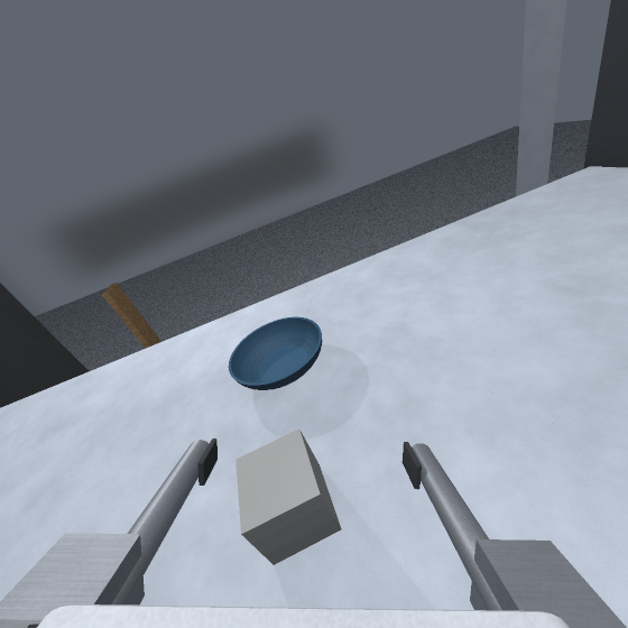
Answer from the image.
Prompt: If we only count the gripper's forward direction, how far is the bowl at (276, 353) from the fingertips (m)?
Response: 0.237 meters more.

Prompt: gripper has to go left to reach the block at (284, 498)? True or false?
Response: true

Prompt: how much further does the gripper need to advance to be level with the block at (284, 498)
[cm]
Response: The block at (284, 498): 3.6 centimeters.

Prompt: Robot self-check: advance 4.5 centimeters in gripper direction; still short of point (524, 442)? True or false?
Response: true

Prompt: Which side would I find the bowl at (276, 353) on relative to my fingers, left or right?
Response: My answer: left.

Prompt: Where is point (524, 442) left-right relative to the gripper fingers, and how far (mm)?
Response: Just about 148 millimeters right.

